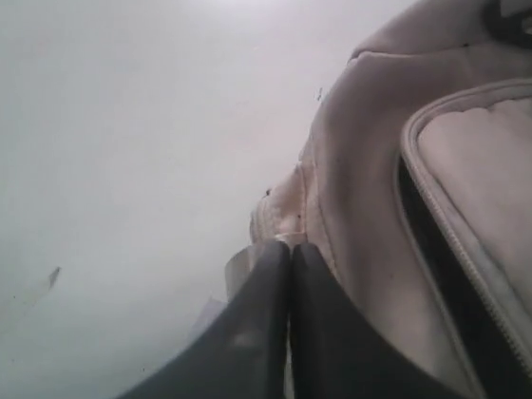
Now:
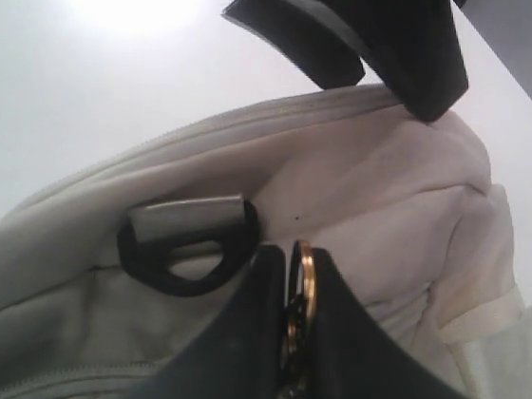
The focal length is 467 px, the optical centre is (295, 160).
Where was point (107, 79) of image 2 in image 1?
[305, 1]
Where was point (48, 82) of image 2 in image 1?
[262, 11]
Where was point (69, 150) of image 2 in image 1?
[292, 60]
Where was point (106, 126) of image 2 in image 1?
[314, 38]
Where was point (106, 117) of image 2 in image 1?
[312, 30]
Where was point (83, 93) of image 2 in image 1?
[289, 15]
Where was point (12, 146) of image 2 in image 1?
[251, 63]
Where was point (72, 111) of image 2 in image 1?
[285, 30]
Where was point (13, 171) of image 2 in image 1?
[257, 80]
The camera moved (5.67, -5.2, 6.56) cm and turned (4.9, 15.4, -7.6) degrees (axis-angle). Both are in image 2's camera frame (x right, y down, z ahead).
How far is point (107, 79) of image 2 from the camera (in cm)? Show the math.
In image 1: (305, 1)
Lens distortion: small
Without the rotation = (305, 1) rotated by (-4.9, -15.4, 7.6) degrees = (197, 36)
Disparity in x = 197 - 107 = 90 px
Pixels from centre = 197 - 295 = -98 px
Depth = (focal length * move right - pixels from centre * move ahead) / disparity = (467 * 5.67 - (-98) * 6.56) / 90 = (2647.89 - (-642.88)) / 90 = 3290.77 / 90 = 36.6 cm
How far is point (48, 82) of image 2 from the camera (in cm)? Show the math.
In image 1: (262, 11)
Lens distortion: small
Without the rotation = (262, 11) rotated by (-4.9, -15.4, 7.6) degrees = (151, 36)
Disparity in x = 151 - 48 = 103 px
Pixels from centre = 151 - 295 = -144 px
Depth = (focal length * move right - pixels from centre * move ahead) / disparity = (467 * 5.67 - (-144) * 6.56) / 103 = (2647.89 - (-944.64)) / 103 = 3592.53 / 103 = 34.9 cm
